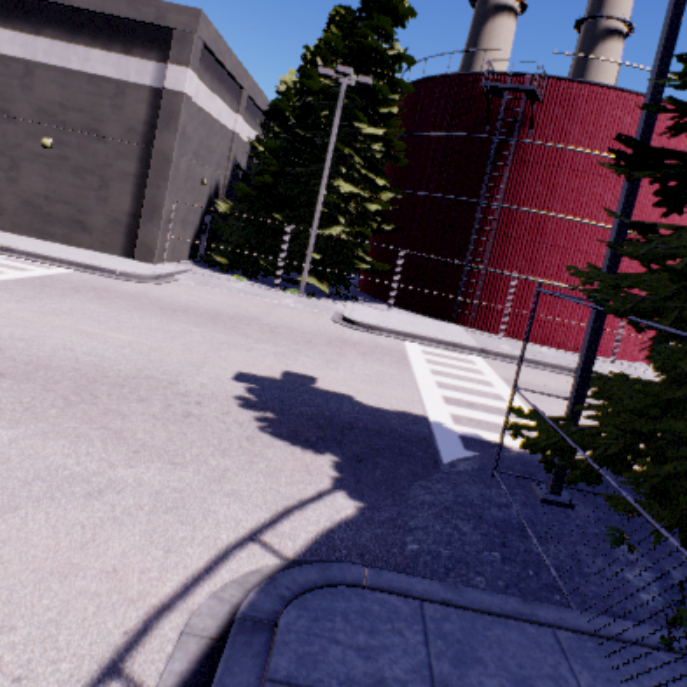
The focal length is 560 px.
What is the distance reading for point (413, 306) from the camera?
2860 centimetres

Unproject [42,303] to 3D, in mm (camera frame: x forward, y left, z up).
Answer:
(14731, 7724, 1115)

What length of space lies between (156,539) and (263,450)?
275 centimetres

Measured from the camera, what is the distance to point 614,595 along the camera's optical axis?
646cm

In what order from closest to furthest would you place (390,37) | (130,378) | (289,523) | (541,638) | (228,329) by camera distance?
(541,638) → (289,523) → (130,378) → (228,329) → (390,37)

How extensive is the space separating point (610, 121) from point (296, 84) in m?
15.4

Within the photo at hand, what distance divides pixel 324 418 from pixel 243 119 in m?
28.1

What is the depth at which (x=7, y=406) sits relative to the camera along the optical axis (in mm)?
8339

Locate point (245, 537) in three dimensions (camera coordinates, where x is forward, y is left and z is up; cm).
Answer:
(635, 104, -206)

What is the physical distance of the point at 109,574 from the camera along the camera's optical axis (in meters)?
5.37

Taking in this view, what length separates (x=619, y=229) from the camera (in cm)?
784

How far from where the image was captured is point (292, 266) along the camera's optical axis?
26992 millimetres

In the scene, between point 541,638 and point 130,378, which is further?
point 130,378

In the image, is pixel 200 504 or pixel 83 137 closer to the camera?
pixel 200 504

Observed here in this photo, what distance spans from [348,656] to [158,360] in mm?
8551

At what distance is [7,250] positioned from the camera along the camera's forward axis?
20909 mm

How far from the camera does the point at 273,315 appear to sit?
19.9m

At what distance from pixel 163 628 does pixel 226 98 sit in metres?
29.3

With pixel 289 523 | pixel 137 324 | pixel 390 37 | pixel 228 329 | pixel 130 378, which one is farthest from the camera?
pixel 390 37

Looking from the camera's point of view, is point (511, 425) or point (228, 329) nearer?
point (511, 425)

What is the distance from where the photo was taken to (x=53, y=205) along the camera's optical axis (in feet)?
80.2

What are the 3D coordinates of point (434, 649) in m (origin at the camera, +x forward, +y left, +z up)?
(4.85, -0.76, -2.48)

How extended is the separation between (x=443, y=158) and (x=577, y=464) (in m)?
23.5
